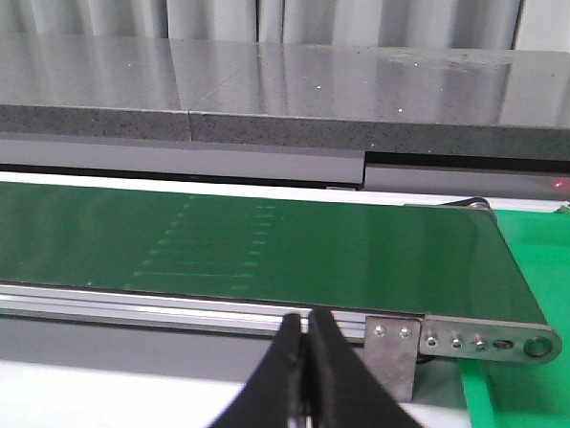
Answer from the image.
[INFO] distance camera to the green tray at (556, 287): 43.0 cm.
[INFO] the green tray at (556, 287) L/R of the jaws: Right.
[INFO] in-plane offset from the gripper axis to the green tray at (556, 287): Right: 22.8 cm, down: 13.8 cm.
